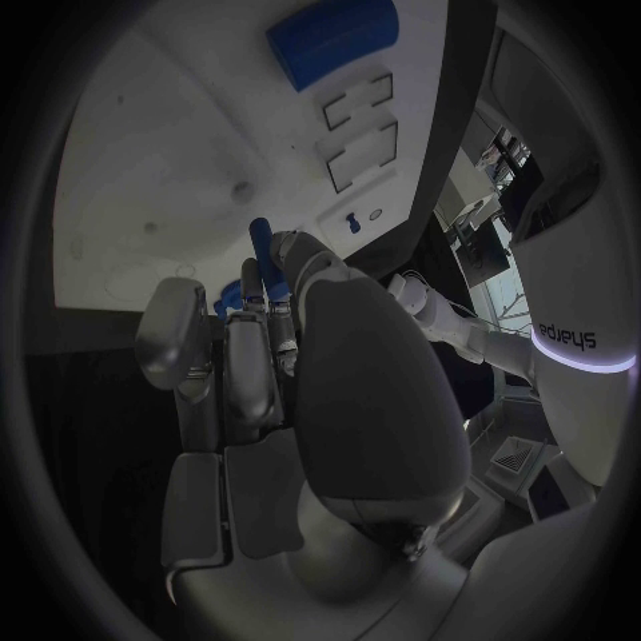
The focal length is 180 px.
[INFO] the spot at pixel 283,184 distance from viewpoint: 141 mm.
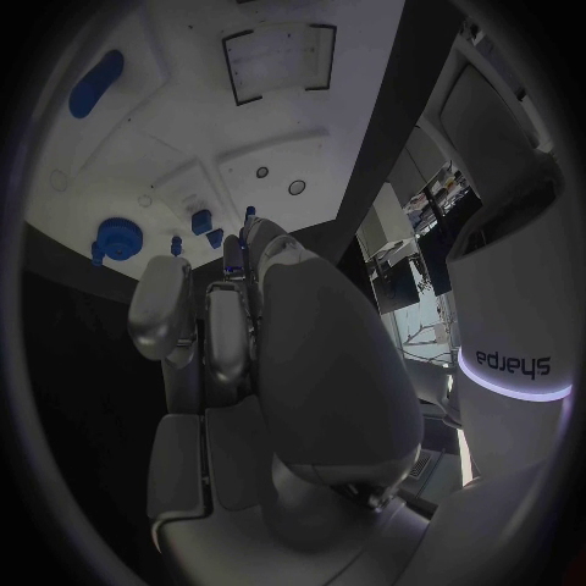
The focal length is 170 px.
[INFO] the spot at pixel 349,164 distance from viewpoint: 179 mm.
